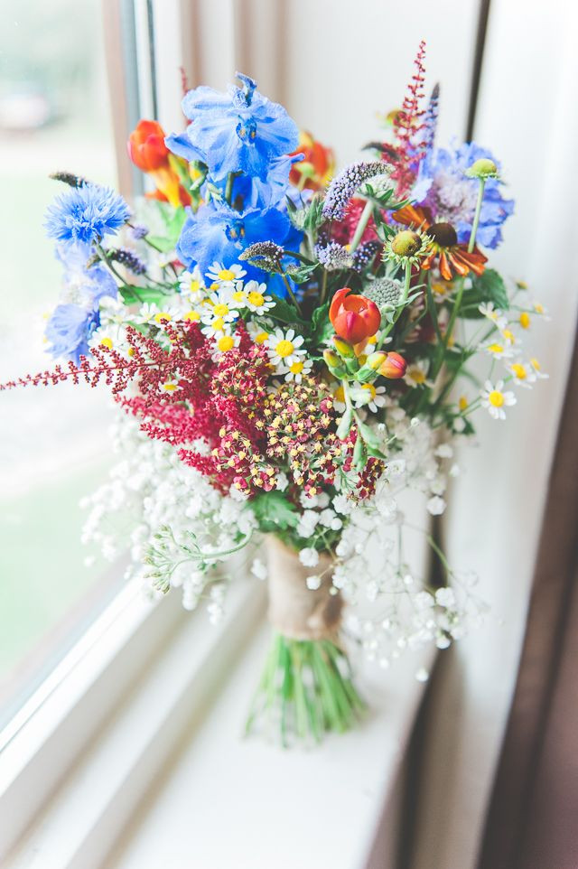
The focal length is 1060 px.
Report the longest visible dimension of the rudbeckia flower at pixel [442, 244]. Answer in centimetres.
Approx. 5.0 cm

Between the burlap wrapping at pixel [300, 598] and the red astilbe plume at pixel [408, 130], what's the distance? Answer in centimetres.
Approx. 27.0 cm

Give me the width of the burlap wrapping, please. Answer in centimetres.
Approx. 4.2 cm

